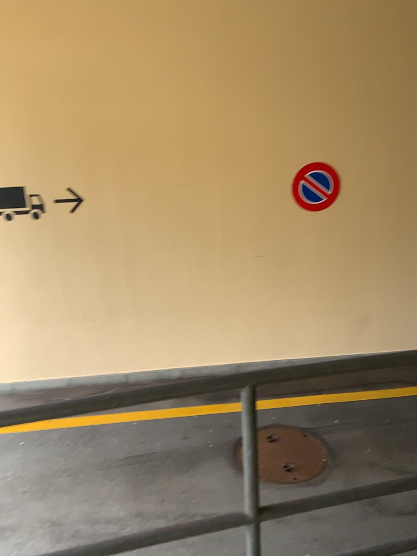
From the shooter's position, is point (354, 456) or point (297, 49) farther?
point (297, 49)

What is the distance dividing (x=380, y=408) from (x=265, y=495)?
1.59m

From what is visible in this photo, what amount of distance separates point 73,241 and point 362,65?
3.36 m

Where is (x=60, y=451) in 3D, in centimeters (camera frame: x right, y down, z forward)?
(-128, 157, 402)

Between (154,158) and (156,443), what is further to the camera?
(154,158)

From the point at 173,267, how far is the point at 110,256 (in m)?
0.67

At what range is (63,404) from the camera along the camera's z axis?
1.16 meters

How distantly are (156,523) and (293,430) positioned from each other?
60.7 inches

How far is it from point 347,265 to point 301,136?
4.73 ft

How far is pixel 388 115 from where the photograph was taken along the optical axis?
4590 millimetres

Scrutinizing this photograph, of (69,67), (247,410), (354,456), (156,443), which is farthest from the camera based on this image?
(69,67)

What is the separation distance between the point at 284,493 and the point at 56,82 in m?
4.10

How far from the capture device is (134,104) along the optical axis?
4.47 meters

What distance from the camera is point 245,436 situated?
1.39 m

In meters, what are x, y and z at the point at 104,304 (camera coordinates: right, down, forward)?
(-1.12, 0.35, 4.99)

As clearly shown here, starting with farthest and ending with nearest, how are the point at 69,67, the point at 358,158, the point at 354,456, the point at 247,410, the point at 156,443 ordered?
the point at 358,158
the point at 69,67
the point at 156,443
the point at 354,456
the point at 247,410

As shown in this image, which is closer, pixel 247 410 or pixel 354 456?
pixel 247 410

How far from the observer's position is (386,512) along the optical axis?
3170mm

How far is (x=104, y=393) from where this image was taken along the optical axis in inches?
46.3

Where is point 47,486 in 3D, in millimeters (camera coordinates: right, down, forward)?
(-1240, 1666, 3578)

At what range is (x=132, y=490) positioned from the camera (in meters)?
3.50

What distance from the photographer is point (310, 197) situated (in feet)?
15.6

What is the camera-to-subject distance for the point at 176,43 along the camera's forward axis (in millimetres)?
4355
